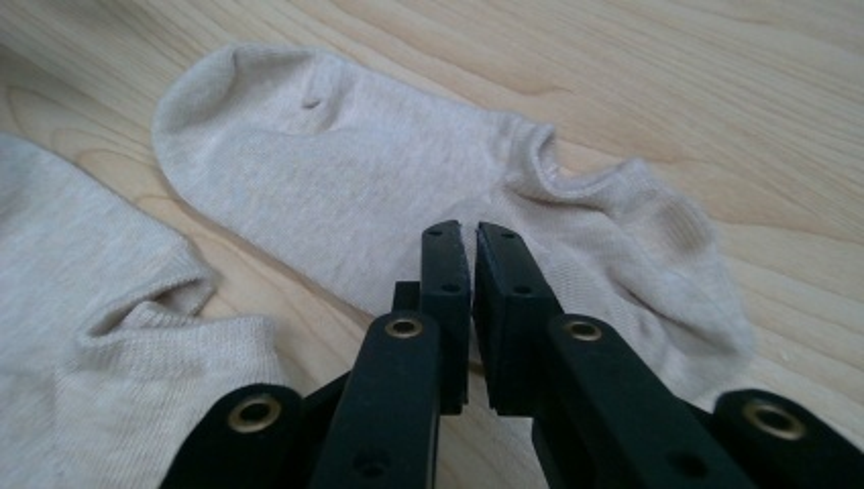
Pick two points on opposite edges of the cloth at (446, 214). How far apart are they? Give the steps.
Actual span ≈ 18.0 cm
Edge pixels: (156, 119), (743, 312)
Span in the image = √((743 − 156)² + (312 − 119)²) = 618 px
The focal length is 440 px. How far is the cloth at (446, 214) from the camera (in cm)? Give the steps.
Depth = focal length × actual span / span in the image = 440 × 18.0 / 618 = 12.8 cm
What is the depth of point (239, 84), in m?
0.141
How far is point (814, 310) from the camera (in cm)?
12.3
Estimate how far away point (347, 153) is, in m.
0.135
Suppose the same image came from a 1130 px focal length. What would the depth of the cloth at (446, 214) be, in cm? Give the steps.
Depth = focal length × actual span / span in the image = 1130 × 18.0 / 618 = 32.9 cm
